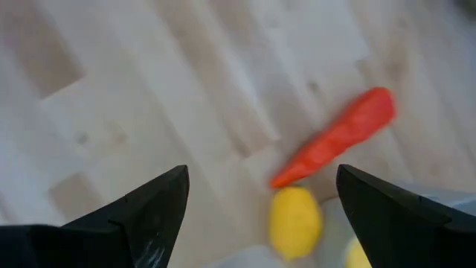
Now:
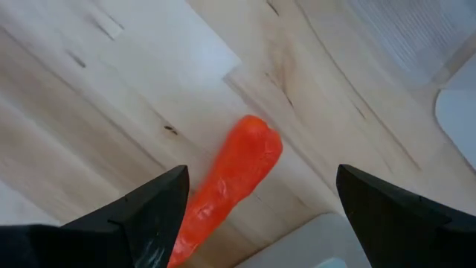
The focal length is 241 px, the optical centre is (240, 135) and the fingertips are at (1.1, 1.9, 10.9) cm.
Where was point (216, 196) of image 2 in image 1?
[340, 136]
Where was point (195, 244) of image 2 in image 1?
[316, 167]
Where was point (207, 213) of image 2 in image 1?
[332, 145]
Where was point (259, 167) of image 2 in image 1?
[376, 121]
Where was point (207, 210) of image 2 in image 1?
[332, 143]
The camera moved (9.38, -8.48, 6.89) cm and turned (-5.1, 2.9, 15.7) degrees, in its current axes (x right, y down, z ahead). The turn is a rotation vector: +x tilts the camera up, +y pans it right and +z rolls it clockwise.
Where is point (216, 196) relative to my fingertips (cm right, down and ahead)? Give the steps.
Same point in image 1: (340, 136)
Lens distortion: small
Corrected for the turn = (340, 136) rotated by (5.1, -2.9, -15.7) degrees = (321, 90)
Disparity in y = 90 - 196 = -106 px
Pixels from centre = 90 - 135 = -45 px
Depth = (focal length * move down - pixels from centre * move ahead) / disparity = (241 * (-8.48) - (-45) * 6.89) / (-106) = (-2043.68 - (-310.05)) / (-106) = -1733.63 / (-106) = 16.4 cm
Right of the camera = (x - centre x) * depth / focal length = (216 - 240) * 16.4 / 241 = -1.6 cm
Down from the camera = (y - centre y) * depth / focal length = (196 - 135) * 16.4 / 241 = 4.2 cm
From the fingertips = (right, down, depth) - fingertips = (-1.6, 4.2, 16.4) - (1.1, 1.9, 10.9) = (-2.7, 2.3, 5.5) cm
Would the fingertips close on that exact spot? no
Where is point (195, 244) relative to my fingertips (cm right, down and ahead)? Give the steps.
Same point in image 1: (316, 167)
Lens distortion: small
Corrected for the turn = (316, 167) rotated by (5.1, -2.9, -15.7) degrees = (305, 126)
Disparity in y = 126 - 244 = -118 px
Pixels from centre = 126 - 135 = -9 px
Depth = (focal length * move down - pixels from centre * move ahead) / disparity = (241 * (-8.48) - (-9) * 6.89) / (-118) = (-2043.68 - (-62.01)) / (-118) = -1981.67 / (-118) = 16.8 cm
Right of the camera = (x - centre x) * depth / focal length = (195 - 240) * 16.8 / 241 = -3.1 cm
Down from the camera = (y - centre y) * depth / focal length = (244 - 135) * 16.8 / 241 = 7.6 cm
From the fingertips = (right, down, depth) - fingertips = (-3.1, 7.6, 16.8) - (1.1, 1.9, 10.9) = (-4.2, 5.7, 5.9) cm
Would the fingertips close on that exact spot? no
